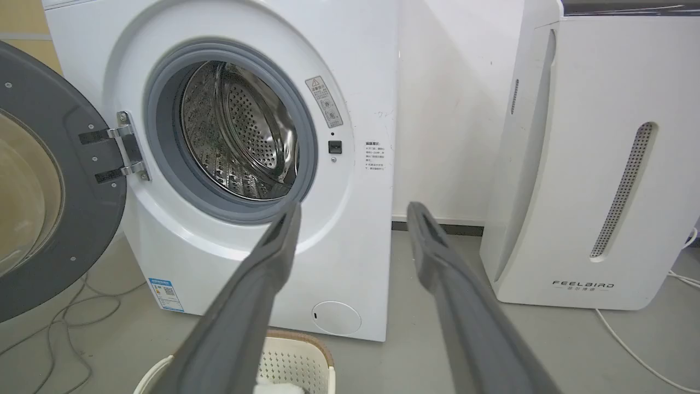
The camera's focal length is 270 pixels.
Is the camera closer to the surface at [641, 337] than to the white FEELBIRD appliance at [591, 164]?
No
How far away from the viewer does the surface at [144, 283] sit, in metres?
About 0.853 metres from the camera.
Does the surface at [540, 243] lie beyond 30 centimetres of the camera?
Yes
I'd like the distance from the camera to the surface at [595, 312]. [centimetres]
It's 67.5 centimetres away.
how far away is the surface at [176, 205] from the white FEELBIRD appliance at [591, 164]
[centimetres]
The distance is about 84.1 centimetres.
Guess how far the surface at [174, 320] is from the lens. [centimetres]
Maybe 71.6 centimetres.
